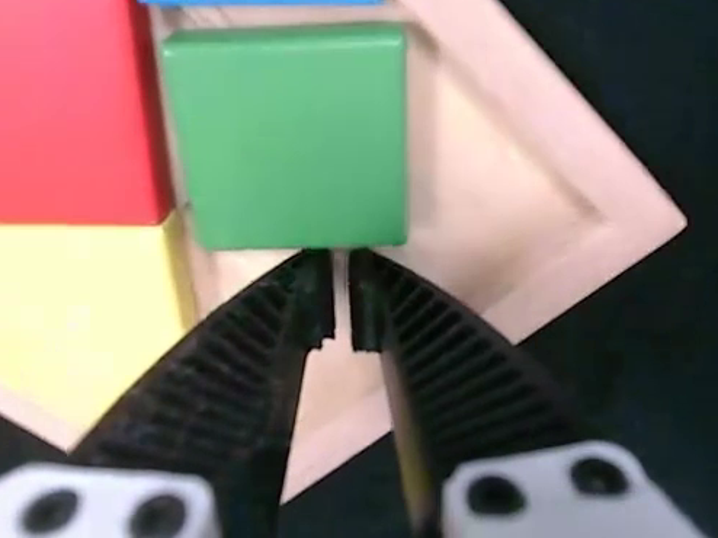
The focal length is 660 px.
width (the green square at (291, 112)) = 3.5 cm
